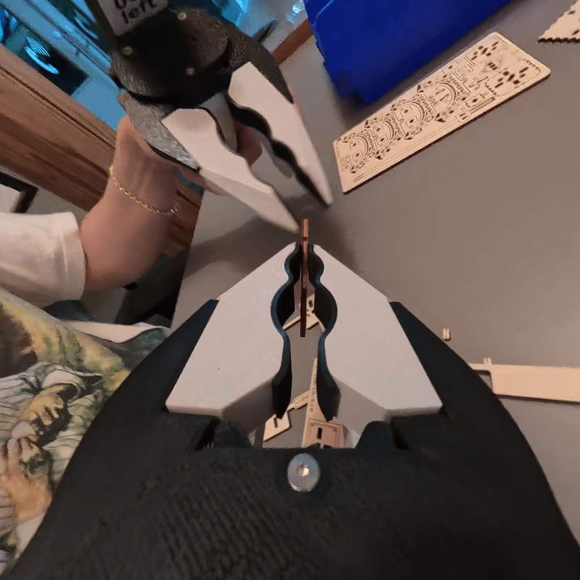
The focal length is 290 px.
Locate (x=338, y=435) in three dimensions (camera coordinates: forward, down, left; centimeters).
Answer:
(17.4, 8.4, -2.9)

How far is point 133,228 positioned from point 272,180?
17.3 cm

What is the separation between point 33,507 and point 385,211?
1.234ft

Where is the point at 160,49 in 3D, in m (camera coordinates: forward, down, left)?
(0.170, -0.147, 0.078)

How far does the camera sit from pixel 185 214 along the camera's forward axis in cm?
91.8

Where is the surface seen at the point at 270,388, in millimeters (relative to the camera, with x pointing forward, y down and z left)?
(71, 23, 4)

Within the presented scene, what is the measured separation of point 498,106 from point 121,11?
0.26m

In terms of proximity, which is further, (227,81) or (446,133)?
(446,133)

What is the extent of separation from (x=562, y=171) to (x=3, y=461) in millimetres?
454

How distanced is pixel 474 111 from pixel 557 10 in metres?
0.10

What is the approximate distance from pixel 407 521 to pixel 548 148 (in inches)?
8.76

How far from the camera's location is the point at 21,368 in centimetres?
28.8

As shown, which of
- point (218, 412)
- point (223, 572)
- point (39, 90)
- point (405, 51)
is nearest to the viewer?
point (223, 572)

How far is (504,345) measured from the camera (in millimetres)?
142

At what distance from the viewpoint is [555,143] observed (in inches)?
6.43

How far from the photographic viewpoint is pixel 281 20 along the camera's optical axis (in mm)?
629

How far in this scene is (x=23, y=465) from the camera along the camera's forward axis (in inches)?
10.45

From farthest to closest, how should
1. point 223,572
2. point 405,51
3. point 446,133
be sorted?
point 405,51 → point 446,133 → point 223,572

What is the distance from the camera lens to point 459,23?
0.24 m

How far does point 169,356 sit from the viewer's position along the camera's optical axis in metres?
0.08

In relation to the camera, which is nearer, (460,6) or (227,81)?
(227,81)

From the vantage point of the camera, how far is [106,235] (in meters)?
0.33

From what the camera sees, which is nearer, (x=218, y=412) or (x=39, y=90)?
(x=218, y=412)
